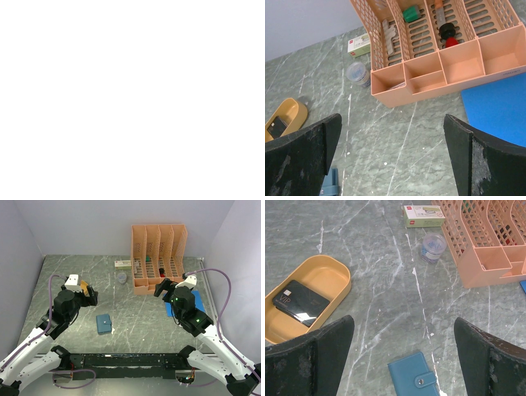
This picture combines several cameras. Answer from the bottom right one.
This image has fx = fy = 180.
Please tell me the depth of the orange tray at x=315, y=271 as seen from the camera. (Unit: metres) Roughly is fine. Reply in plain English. Measured from the camera, the orange tray at x=315, y=271 is 0.39 m away.
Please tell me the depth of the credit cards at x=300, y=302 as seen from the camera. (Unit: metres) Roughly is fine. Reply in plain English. Measured from the camera, the credit cards at x=300, y=302 is 0.33 m away.
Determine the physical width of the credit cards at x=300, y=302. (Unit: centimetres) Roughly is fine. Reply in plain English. From the image, the width of the credit cards at x=300, y=302 is estimated at 6 cm.
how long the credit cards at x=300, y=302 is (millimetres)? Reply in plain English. Judging from the image, the credit cards at x=300, y=302 is about 89 mm long.
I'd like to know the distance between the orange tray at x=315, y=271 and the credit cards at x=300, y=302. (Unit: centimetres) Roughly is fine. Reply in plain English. In the real scene, the orange tray at x=315, y=271 and the credit cards at x=300, y=302 are separated by 9 cm, point to point.
